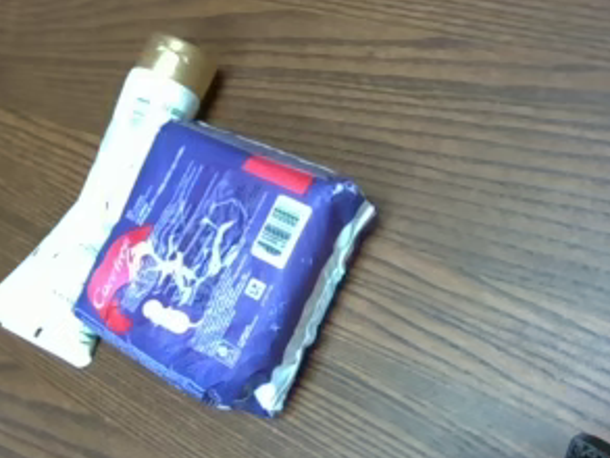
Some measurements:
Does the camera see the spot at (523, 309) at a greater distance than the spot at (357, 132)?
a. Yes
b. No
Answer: b.
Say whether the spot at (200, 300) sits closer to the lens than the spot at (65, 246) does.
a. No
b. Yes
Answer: b.
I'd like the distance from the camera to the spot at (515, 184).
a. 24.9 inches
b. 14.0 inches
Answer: b.
